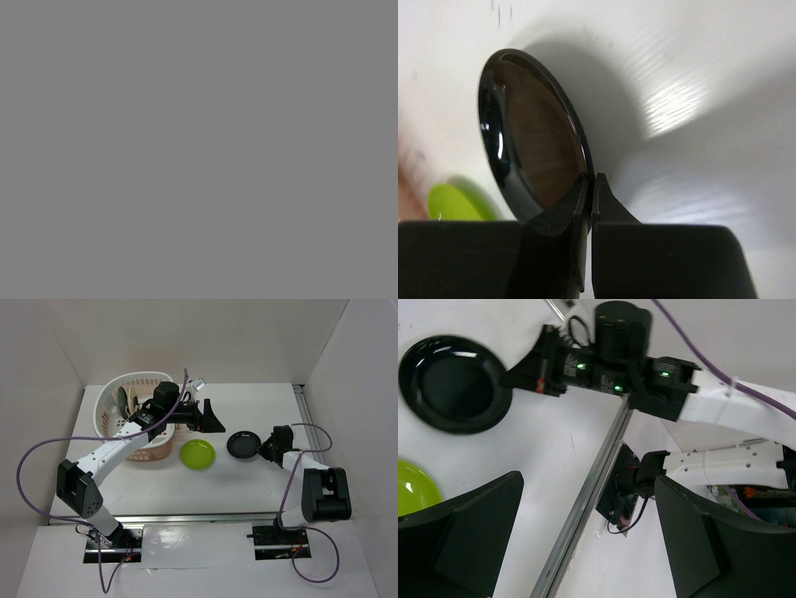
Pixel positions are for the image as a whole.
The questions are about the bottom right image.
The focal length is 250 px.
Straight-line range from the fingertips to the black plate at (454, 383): 12.9 inches.
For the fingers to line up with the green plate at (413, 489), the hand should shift 9.1 inches left.
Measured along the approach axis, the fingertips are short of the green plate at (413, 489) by 3.0 inches.
